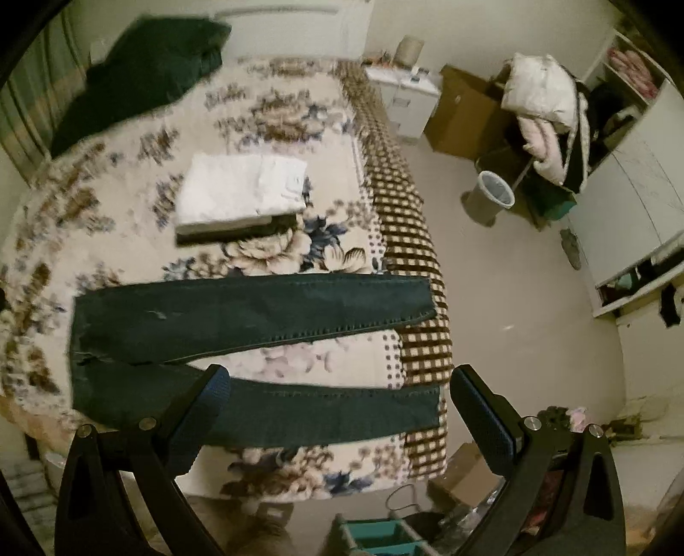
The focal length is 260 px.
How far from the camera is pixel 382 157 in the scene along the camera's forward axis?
0.705 m

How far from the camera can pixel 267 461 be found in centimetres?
38.1

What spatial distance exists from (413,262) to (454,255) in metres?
0.825

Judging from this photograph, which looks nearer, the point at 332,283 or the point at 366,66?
the point at 332,283

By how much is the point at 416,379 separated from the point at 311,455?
0.811 feet

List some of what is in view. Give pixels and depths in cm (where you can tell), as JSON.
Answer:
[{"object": "bin", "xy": [492, 197], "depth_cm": 118.0}, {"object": "loaded chair", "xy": [543, 116]}]

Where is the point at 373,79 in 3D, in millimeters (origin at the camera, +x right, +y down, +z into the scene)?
(178, -1120, 1050)

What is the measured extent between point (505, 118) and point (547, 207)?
77.3 centimetres

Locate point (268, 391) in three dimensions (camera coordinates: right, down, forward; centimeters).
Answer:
(-12.6, 17.7, 42.5)

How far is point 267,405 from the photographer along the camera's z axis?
0.416 m

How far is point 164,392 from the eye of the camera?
0.363 m

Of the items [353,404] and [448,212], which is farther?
[448,212]

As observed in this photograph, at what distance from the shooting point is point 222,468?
14.07 inches

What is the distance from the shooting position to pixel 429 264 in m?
0.580

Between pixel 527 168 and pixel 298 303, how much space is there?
4.926 ft

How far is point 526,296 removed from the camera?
50.85 inches

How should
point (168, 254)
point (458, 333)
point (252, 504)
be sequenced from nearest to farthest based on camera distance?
point (252, 504), point (168, 254), point (458, 333)

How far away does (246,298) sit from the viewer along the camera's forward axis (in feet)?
1.559
